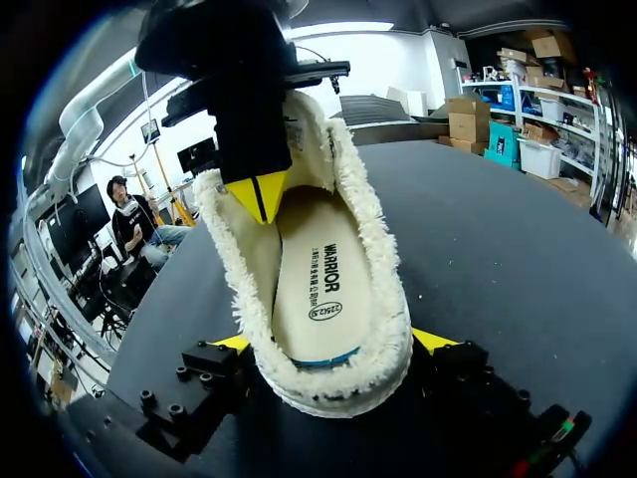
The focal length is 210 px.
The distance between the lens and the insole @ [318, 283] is 107 mm.
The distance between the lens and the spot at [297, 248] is 130 mm.
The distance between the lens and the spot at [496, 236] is 152 mm.
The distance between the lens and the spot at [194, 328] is 133 mm.
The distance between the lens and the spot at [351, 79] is 2195 mm.
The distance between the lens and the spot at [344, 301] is 95 mm.
